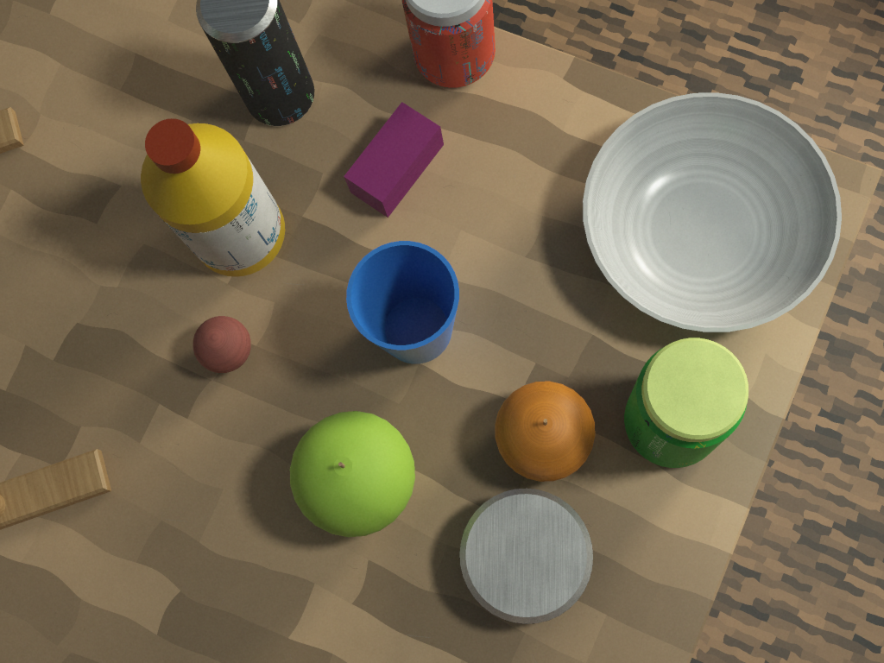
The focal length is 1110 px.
1. Please report the distance between the lens and the bowl at [712, 212].
30.7 inches
2. Please report the distance between the lens and the jar at [685, 402].
25.1 inches
3. Please report the distance between the lens and the can at [259, 57].
28.6 inches
4. Please report the distance between the lens and the point at [820, 654].
61.4 inches
5. Please report the distance between the lens and the bottle at [211, 197].
27.0 inches
6. Please report the distance between the lens and the point at [398, 501].
27.5 inches
7. Is the point at [304, 492] more distant from the camera than 40 inches? (yes/no)
no
8. Estimate depth: the point at [92, 659].
29.2 inches
